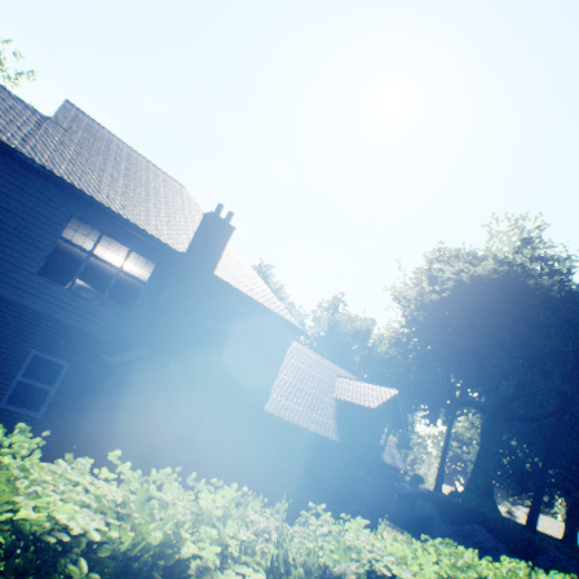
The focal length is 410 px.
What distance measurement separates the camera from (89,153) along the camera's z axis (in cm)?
1396

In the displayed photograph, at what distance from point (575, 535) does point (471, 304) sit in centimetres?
3303

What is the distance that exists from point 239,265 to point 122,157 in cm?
611

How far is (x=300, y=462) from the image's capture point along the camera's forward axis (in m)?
17.0

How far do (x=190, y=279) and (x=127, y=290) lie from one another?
36.4 feet

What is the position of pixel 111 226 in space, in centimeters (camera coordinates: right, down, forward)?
(-528, -184, 1234)

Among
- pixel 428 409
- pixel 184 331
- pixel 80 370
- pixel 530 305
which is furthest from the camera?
pixel 428 409

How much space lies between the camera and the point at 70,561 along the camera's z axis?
2.62 meters

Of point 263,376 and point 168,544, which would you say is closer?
point 168,544

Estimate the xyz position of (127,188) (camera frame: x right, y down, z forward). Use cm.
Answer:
(-551, -342, 1413)

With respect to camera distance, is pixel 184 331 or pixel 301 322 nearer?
pixel 184 331

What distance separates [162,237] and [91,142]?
15.8 feet

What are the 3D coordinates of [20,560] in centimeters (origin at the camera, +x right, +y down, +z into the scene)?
(-172, 173, 260)

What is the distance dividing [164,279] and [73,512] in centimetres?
1116

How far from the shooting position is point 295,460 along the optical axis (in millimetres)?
17247

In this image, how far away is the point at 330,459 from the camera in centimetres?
1818

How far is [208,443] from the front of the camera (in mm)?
14361

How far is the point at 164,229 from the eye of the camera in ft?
45.5

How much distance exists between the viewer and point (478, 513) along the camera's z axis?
1155 inches

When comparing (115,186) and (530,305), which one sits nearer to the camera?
(115,186)

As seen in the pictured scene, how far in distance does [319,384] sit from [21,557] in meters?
19.2

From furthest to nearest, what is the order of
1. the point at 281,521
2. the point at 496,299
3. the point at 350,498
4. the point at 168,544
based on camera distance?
the point at 496,299
the point at 350,498
the point at 281,521
the point at 168,544

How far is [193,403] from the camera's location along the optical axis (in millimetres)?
13993
